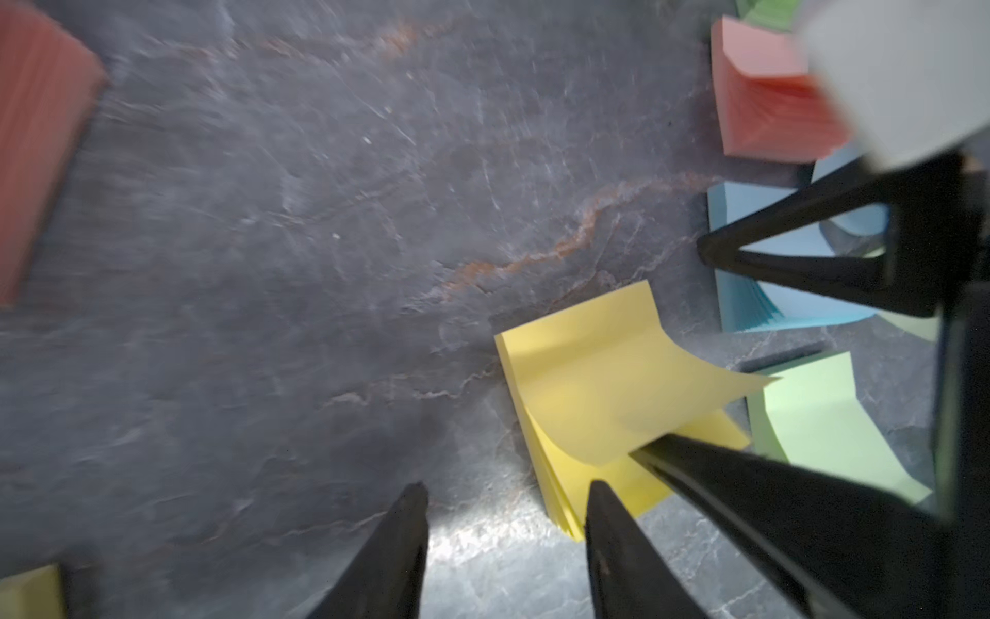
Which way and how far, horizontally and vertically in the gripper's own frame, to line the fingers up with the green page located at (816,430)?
0.17 metres right; 0.05 metres down.
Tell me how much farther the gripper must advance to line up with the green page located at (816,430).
0.07 metres.
